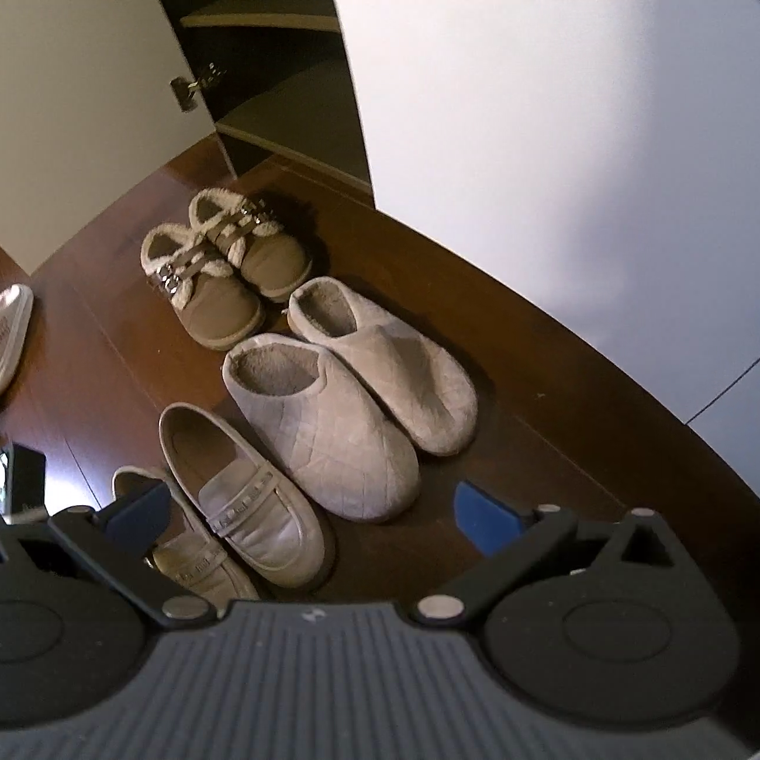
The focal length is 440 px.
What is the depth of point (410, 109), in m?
0.308
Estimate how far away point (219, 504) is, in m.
0.398
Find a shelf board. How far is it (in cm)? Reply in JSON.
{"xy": [306, 120], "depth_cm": 57.1}
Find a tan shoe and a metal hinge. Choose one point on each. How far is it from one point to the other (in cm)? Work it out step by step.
Tan shoe: at (248, 502), depth ~ 40.2 cm
Metal hinge: at (183, 88), depth ~ 54.7 cm
Gap in the image plane ~ 58.2 cm
Depth gap = 54.7 - 40.2 = 14.5 cm
Distance = sqrt(gap in the image plane**2 + depth gap**2) = sqrt(58.2**2 + 14.5**2) = 60.0 cm
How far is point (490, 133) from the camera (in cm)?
26.8
